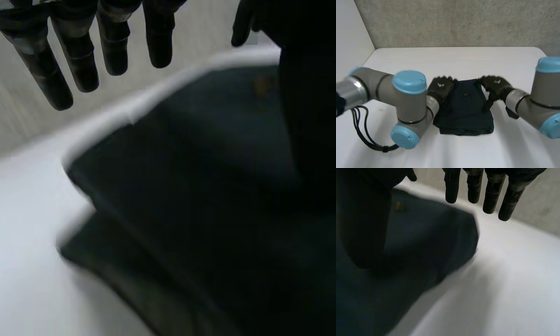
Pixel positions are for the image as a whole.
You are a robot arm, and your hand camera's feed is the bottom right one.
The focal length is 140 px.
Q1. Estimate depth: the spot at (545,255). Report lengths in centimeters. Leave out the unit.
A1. 41.7

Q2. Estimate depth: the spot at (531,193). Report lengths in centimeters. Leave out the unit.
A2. 53.3

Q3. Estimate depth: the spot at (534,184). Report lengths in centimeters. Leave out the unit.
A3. 51.8

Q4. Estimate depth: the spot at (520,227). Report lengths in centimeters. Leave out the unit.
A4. 54.8

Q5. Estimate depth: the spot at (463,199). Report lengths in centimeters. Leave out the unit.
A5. 71.5

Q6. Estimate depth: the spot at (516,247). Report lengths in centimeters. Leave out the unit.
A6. 43.5

